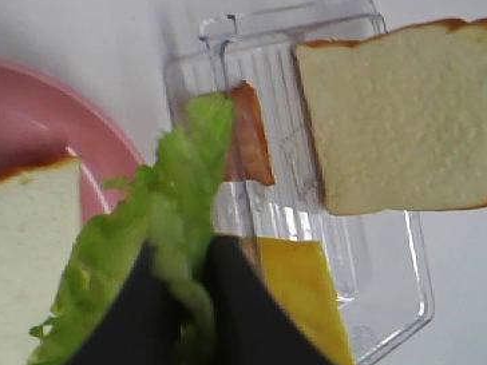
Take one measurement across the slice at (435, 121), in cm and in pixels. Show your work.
True size ≈ 9.8 cm
Edge pixels: (419, 25), (450, 207)
Apparent size = √((450 − 419)² + (207 − 25)²) = 185 px
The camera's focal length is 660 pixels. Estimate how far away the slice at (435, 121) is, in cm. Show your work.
Distance from the camera = focal length × true size ÷ apparent size = 660 × 9.8 ÷ 185 = 35.0 cm
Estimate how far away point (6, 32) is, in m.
0.29
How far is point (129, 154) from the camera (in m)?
0.28
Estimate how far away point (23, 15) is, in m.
0.29
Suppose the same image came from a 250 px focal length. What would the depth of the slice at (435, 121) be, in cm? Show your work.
Distance from the camera = focal length × true size ÷ apparent size = 250 × 9.8 ÷ 185 = 13.2 cm
